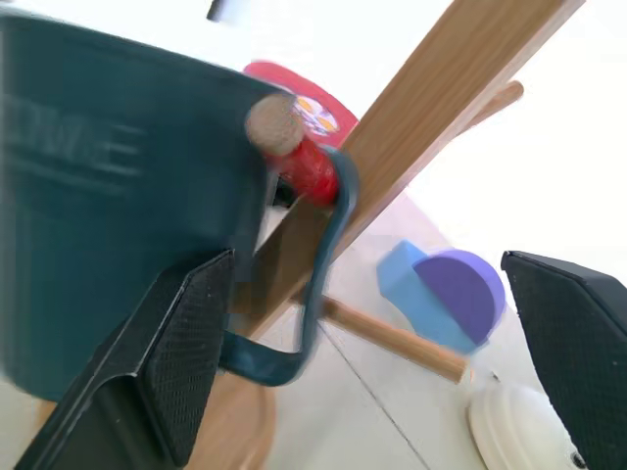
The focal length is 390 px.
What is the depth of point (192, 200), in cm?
8.8
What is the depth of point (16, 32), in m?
0.07
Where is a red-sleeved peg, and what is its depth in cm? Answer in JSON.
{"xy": [305, 162], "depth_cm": 8.7}
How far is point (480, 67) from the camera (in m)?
0.10
